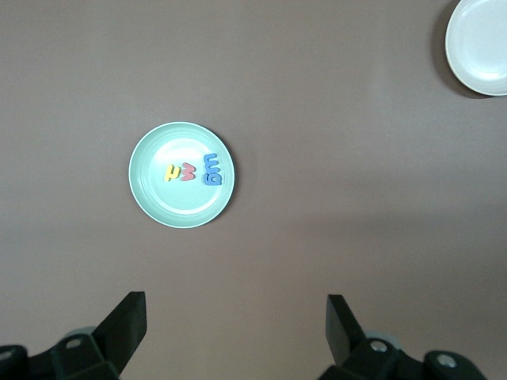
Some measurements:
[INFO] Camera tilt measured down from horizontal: 83°
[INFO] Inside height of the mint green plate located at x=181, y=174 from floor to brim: 1.9 cm
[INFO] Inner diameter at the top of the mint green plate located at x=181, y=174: 18.8 cm
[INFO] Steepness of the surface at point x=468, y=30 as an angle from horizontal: 4°
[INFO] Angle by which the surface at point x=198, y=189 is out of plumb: 88°
